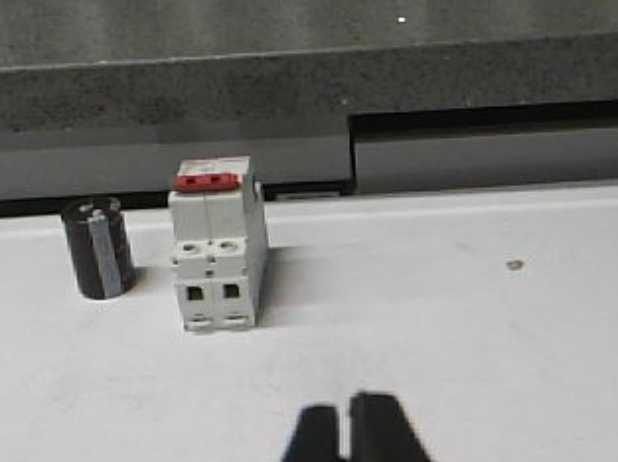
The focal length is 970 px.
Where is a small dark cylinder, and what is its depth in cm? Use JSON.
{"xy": [93, 218], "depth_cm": 48.3}
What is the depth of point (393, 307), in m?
0.474
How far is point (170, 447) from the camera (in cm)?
39.4
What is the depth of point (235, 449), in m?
0.389
